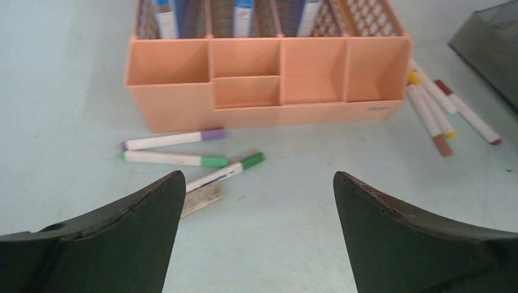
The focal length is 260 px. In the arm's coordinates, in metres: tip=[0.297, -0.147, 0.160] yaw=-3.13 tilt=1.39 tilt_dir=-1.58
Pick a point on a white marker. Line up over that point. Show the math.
White marker: at (155, 141)
Going straight down, the gripper lands at: (245, 232)
Gap right in the picture ≈ -0.109 m
Gap up in the picture ≈ 0.100 m
Picture right, in the arm's axes = (cos(yaw), sin(yaw)) = (cos(-3.13), sin(-3.13)) = (-1.000, -0.012)
Picture up, in the arm's axes = (-sin(yaw), cos(yaw)) = (0.012, -1.000)
Move = gap right × picture right + gap up × picture up = -0.109 × (-1.000, -0.012) + 0.100 × (0.012, -1.000) = (0.110, -0.099) m
New position = tip + move = (0.297, -0.147) + (0.110, -0.099) = (0.407, -0.246) m
Distance to move = √(0.110² + (-0.099)²) = 0.148 m
Already lined up (within 0.02 m)? 0.148 ≥ 0.02, so no
